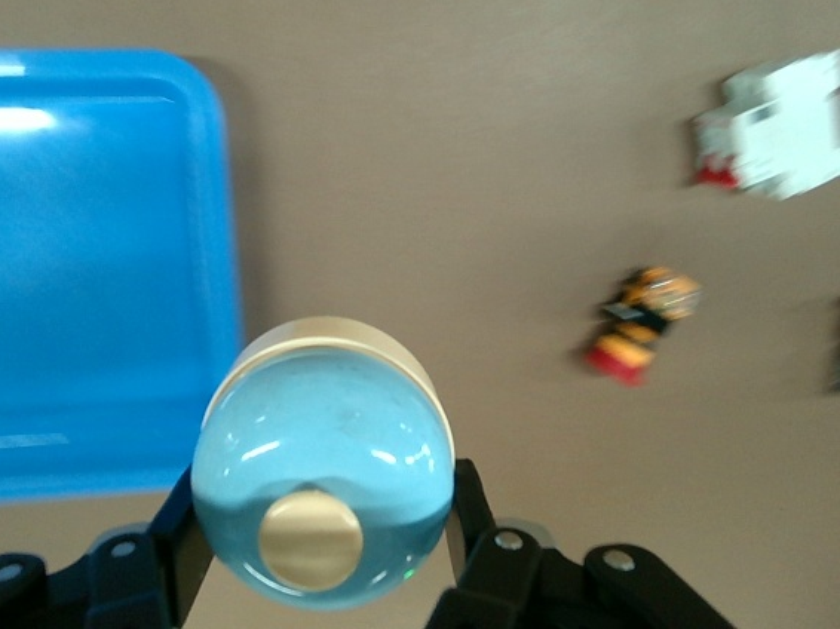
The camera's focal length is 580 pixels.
**Question:** The light-blue bell: how wide, in cm?
**Answer:** roughly 5.8 cm

**Question:** Where along the depth axis is the light-blue bell, counting from the camera, in cm?
**Answer:** roughly 11.3 cm

**Question:** How far back from the lens is the orange-and-red switch, in cm?
**Answer:** roughly 36.9 cm

